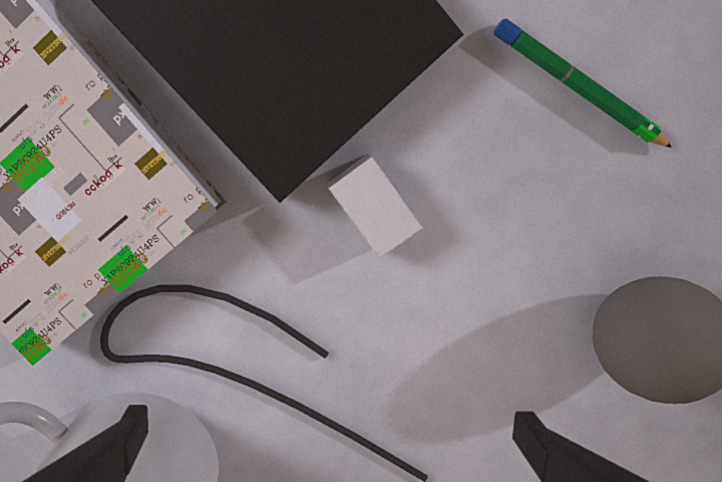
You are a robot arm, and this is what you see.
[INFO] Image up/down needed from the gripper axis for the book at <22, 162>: up
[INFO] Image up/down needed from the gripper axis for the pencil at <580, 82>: up
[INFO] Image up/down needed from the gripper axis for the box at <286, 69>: up
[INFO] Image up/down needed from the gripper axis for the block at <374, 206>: up
